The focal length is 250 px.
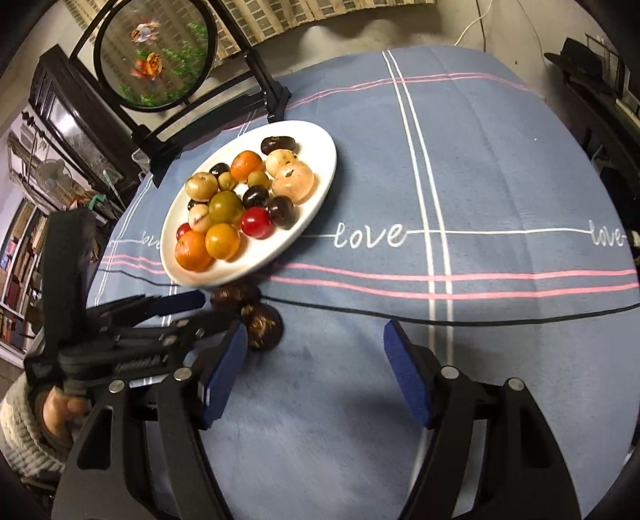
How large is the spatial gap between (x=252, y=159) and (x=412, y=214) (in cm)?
20.9

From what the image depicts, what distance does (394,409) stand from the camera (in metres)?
0.14

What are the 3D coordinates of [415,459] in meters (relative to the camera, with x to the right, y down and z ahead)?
(0.066, 0.133, 0.114)

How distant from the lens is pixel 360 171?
245mm

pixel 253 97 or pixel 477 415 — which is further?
pixel 253 97

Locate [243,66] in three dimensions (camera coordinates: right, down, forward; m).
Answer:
(-0.329, -0.874, 0.806)

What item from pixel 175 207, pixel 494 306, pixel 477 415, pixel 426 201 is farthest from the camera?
pixel 175 207

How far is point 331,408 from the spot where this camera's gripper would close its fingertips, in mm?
76

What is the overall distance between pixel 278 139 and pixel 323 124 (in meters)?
0.08

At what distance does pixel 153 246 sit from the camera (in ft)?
1.16

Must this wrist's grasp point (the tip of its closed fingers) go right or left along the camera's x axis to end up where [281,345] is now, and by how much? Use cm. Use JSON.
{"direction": "left", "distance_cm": 3.1}

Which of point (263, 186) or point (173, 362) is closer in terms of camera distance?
point (173, 362)

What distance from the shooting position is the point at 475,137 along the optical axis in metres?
0.20

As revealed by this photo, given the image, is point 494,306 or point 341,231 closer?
point 494,306

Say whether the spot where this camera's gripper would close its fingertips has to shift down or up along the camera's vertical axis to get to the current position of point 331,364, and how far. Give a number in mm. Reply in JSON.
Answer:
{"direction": "down", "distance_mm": 40}

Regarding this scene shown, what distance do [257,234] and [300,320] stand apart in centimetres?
9.6

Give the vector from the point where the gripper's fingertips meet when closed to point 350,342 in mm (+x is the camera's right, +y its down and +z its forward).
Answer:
(23, 23, 44)

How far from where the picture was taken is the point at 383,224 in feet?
0.68

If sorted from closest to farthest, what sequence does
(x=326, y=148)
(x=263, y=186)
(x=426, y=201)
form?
(x=426, y=201) → (x=326, y=148) → (x=263, y=186)

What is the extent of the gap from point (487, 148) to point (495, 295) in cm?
15.7

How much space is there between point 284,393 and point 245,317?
7.1cm

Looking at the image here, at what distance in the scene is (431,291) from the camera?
16.5 centimetres

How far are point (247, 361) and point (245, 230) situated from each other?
0.411 feet

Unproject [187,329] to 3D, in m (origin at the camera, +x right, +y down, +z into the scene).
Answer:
(-0.082, 0.043, 0.136)

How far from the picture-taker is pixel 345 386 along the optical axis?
16.0cm

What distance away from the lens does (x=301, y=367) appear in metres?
0.18

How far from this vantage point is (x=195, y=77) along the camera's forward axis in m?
0.33
